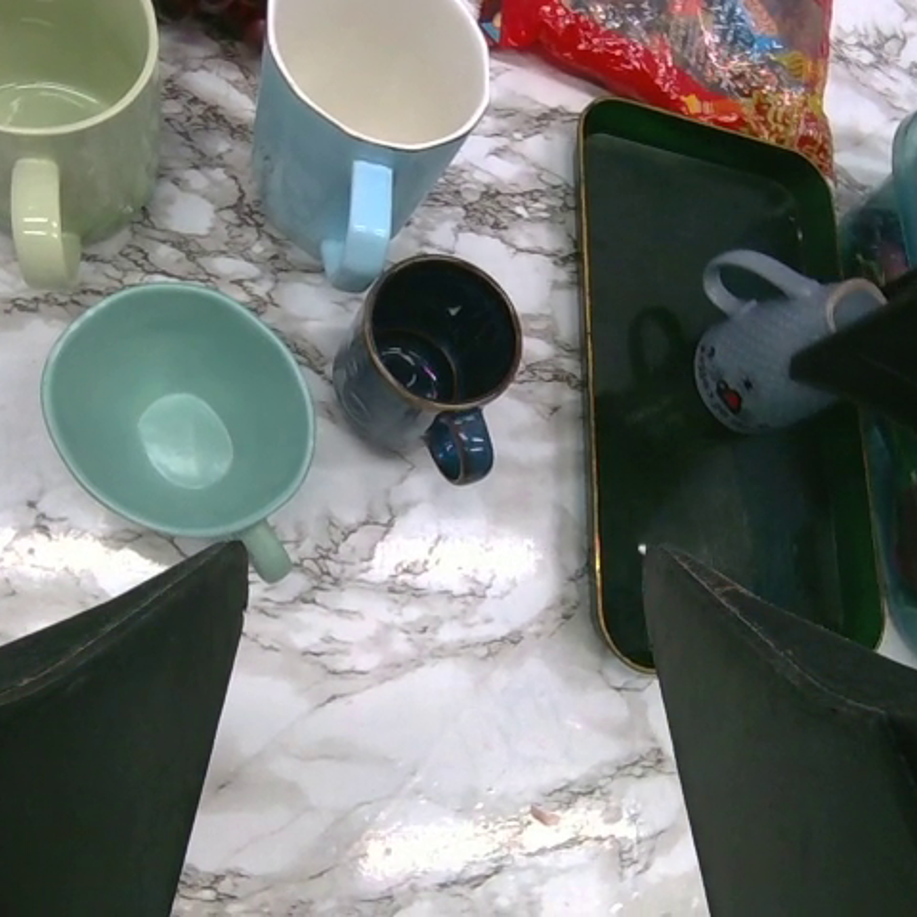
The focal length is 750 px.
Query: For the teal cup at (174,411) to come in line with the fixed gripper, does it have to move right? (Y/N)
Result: Y
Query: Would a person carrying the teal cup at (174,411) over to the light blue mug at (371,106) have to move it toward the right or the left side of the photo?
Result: right
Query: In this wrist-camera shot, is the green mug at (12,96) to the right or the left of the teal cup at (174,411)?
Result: left
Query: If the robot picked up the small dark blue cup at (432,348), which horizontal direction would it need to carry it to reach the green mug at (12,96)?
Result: left
